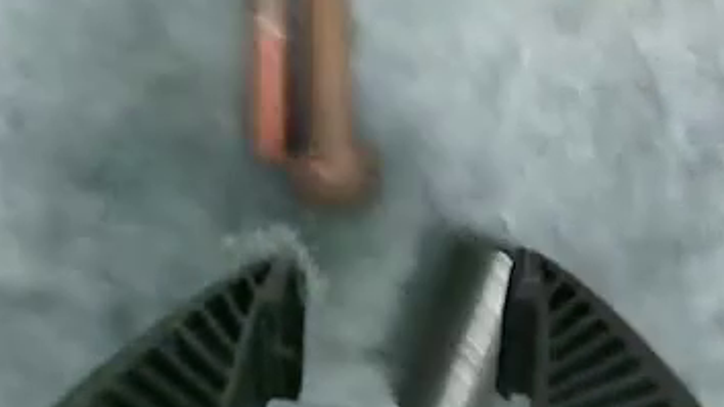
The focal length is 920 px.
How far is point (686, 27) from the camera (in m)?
0.176
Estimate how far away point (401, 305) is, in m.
0.183
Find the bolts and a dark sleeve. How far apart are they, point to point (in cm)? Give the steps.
Bolts: at (291, 27), depth ≈ 19.7 cm
Dark sleeve: at (455, 330), depth ≈ 17.0 cm
Gap in the image plane ≈ 6.7 cm
Depth gap = 19.7 - 17.0 = 2.7 cm
Distance = sqrt(gap in the image plane^2 + depth gap^2) = sqrt(6.7^2 + 2.7^2) = 7.2 cm
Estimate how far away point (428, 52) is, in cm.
19.0
